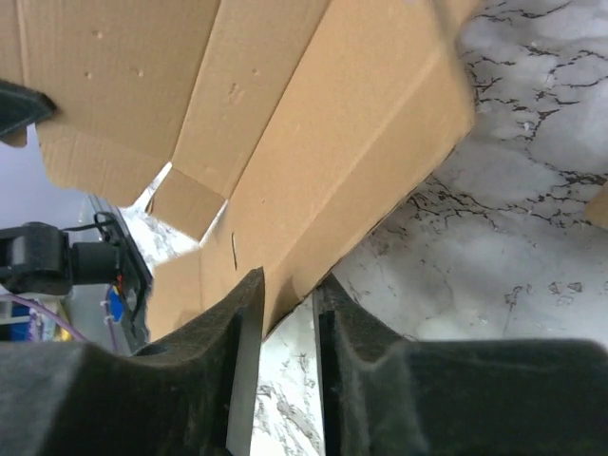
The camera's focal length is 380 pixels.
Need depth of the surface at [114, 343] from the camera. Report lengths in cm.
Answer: I'd say 57.6 cm.
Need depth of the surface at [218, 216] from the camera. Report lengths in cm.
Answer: I'd say 30.3 cm.
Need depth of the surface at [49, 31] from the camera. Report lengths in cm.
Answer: I'd say 19.4 cm.
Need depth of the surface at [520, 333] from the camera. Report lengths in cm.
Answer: I'd say 16.0 cm.
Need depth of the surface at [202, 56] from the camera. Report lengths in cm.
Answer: I'd say 20.5 cm.
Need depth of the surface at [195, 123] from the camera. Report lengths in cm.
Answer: I'd say 23.8 cm.
